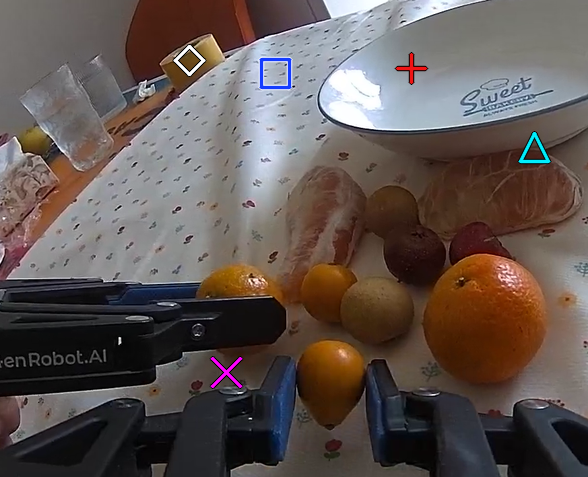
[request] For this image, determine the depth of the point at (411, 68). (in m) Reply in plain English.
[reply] Looks like 0.333 meters.
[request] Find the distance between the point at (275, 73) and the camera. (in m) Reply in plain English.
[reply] Close to 0.505 meters.
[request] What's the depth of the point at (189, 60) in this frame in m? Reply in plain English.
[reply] The depth is 0.608 meters.
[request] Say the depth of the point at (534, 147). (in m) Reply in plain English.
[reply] 0.207 meters or so.
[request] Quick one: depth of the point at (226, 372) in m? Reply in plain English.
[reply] Its depth is about 0.215 meters.
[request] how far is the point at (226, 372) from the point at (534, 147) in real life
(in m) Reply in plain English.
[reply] About 0.172 meters apart.
